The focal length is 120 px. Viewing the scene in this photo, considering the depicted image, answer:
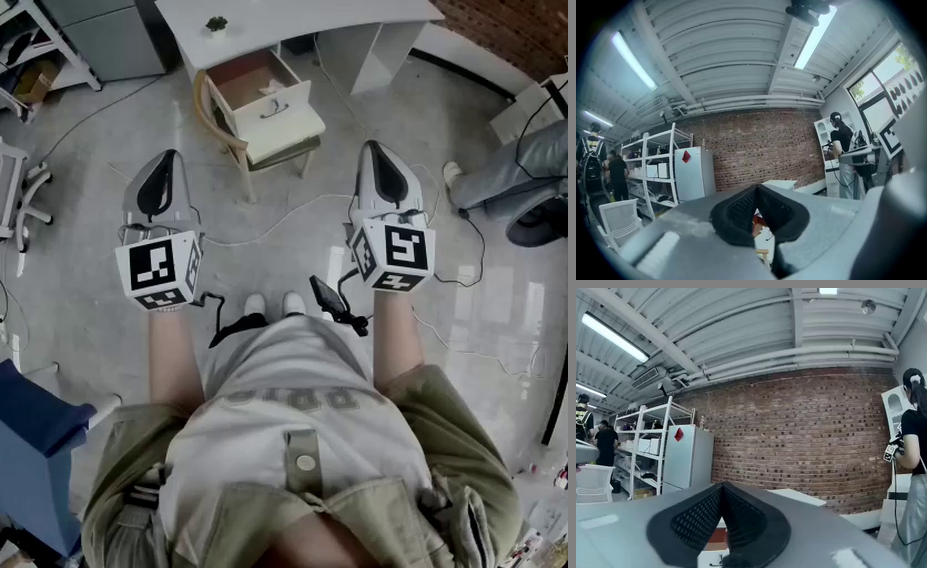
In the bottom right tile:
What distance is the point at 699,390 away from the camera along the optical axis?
221.6 cm

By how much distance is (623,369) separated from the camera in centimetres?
153.5

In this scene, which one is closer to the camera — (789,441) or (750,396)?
(789,441)

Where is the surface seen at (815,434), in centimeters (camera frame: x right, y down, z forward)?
(85.4, 9.1, 155.2)

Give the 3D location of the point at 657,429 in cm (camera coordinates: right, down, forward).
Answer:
(-150.7, 3.2, 151.3)

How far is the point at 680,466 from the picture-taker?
1264 mm

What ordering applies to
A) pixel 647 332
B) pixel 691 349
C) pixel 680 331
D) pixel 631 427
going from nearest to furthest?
pixel 647 332
pixel 680 331
pixel 691 349
pixel 631 427

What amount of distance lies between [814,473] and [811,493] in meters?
0.26

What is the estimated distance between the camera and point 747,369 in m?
1.73

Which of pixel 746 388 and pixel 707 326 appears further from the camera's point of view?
pixel 746 388

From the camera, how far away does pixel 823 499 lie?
1.35 m

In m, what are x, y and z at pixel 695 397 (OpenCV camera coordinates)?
(-1.141, -0.633, 2.199)

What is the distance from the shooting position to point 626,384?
210.7 cm

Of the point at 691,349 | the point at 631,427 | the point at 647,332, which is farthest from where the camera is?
the point at 631,427

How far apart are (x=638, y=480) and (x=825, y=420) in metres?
3.32

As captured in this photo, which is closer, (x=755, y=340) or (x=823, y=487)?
(x=823, y=487)

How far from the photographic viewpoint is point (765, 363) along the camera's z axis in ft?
5.40

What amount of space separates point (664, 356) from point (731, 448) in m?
2.14

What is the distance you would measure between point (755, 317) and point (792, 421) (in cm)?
148.4

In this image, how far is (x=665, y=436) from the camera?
1474 millimetres

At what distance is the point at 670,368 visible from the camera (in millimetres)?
1942

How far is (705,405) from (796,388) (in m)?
1.59

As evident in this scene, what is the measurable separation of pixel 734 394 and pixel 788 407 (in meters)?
0.90
